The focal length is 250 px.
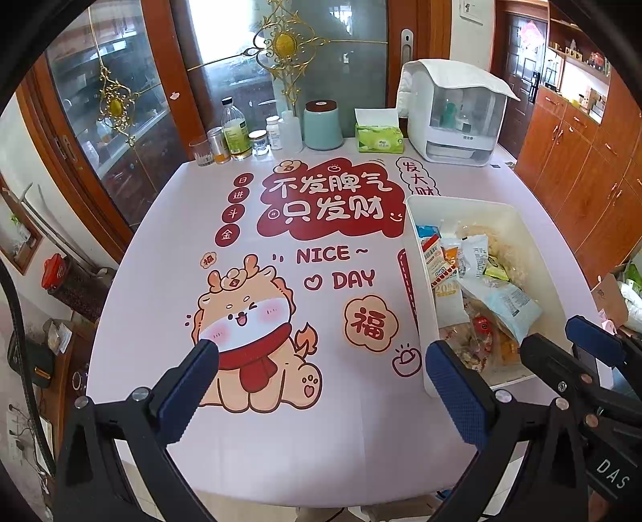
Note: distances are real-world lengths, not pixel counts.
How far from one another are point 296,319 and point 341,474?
23.3 centimetres

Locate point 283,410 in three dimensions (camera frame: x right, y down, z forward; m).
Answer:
(-0.048, 0.181, 0.285)

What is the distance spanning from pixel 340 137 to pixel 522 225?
0.526 meters

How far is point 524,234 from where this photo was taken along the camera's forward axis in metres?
0.328

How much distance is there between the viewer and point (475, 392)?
6.5 centimetres

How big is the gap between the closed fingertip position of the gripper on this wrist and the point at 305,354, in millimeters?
215

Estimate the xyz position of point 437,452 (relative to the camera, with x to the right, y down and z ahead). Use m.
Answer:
(0.154, 0.235, 0.231)

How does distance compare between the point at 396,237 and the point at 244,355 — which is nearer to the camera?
the point at 244,355

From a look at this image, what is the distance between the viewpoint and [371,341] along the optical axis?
1.091ft

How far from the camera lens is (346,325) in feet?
1.147

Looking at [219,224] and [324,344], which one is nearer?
[324,344]

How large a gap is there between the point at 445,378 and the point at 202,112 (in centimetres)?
86.1

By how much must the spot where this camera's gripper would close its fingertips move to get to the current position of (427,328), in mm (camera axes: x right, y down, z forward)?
(136, 36, 155)

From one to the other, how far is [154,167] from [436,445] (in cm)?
206.8

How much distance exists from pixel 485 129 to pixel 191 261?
79.4 cm

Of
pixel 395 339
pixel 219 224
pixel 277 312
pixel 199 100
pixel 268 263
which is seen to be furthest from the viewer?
pixel 199 100

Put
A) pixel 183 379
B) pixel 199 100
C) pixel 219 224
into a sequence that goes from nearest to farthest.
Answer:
1. pixel 183 379
2. pixel 219 224
3. pixel 199 100

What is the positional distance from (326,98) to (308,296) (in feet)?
1.996

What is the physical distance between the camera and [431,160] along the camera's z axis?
1.894 feet

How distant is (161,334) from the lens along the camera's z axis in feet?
1.171

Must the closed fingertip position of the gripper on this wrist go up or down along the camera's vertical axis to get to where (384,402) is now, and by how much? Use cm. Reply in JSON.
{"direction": "down", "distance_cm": 13.4}

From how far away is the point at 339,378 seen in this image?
1.004ft

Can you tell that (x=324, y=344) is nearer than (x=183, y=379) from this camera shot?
No

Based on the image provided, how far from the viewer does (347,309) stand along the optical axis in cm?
36.3

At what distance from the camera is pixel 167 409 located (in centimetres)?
6.1

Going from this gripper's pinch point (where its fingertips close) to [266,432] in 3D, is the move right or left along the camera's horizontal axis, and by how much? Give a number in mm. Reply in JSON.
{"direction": "left", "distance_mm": 69}

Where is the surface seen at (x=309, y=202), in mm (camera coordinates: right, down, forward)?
(-22, -147, 509)
